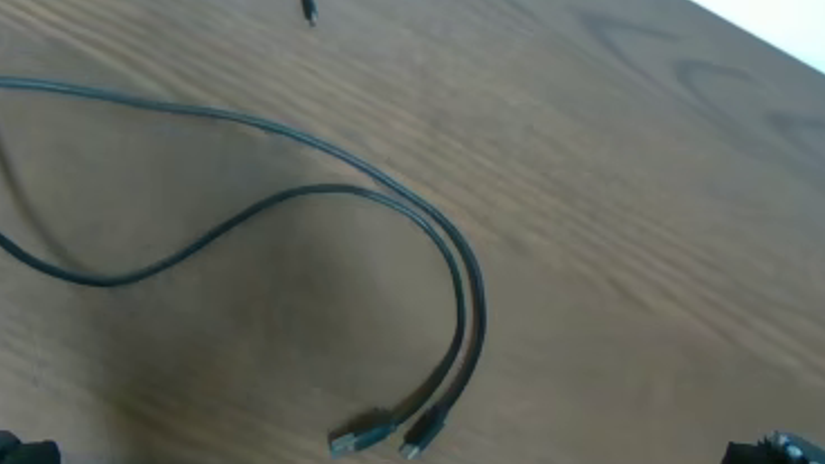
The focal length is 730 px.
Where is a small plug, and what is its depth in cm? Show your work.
Location: (373, 427)
Edges: (330, 447), (390, 417)
Apparent span = √((390 - 330)² + (447 - 417)²) = 67 px
Actual span ≈ 3.6 cm
Distance from the camera = focal length · actual span / apparent span = 730 · 3.6 / 67 = 39.2 cm
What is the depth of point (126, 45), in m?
0.43
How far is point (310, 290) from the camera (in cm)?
40.7
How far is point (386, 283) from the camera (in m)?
0.43
